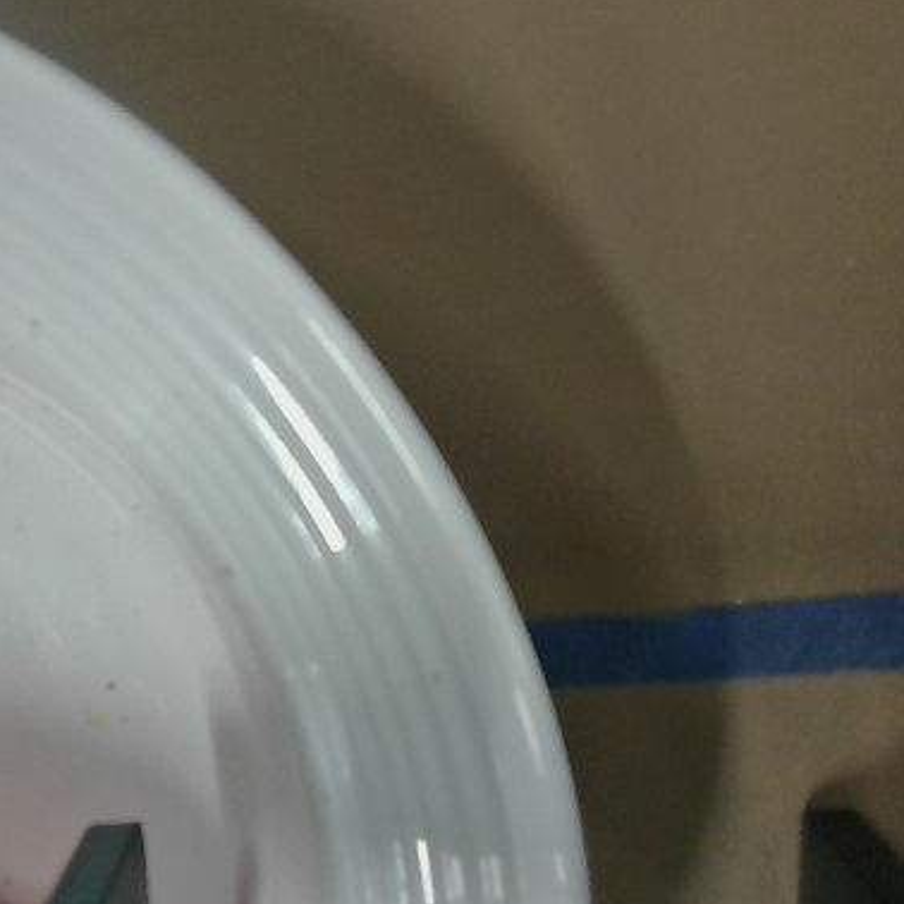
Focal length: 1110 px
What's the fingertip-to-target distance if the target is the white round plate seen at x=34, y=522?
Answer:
About 7.7 cm.
